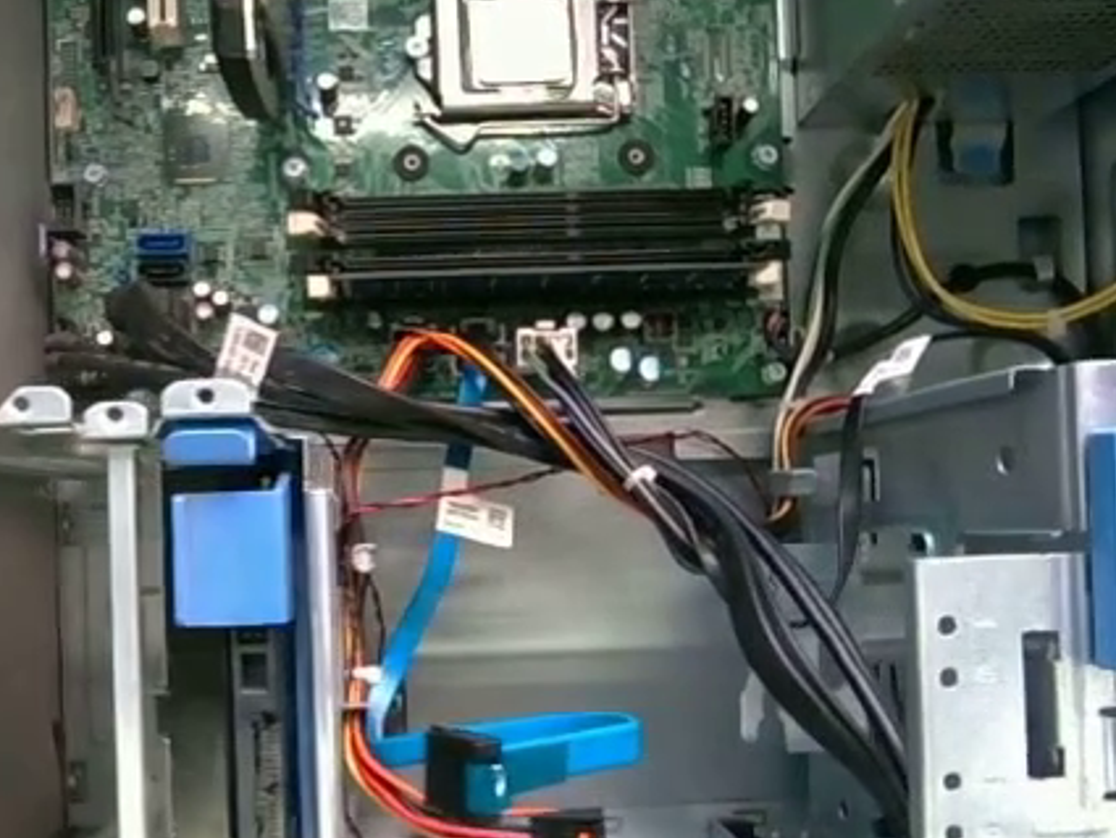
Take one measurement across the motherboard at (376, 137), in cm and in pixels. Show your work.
True size: about 24.1 cm
Opposite edges: (53, 137), (781, 137)
Size in pixels = 781 - 53 = 728 px
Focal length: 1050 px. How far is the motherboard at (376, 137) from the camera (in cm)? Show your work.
Distance = focal length * true size / size in pixels = 1050 * 24.1 / 728 = 34.8 cm
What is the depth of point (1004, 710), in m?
0.20
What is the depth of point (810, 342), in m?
0.34
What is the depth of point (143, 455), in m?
0.21
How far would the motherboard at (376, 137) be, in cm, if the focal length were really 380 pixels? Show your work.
Distance = focal length * true size / size in pixels = 380 * 24.1 / 728 = 12.6 cm
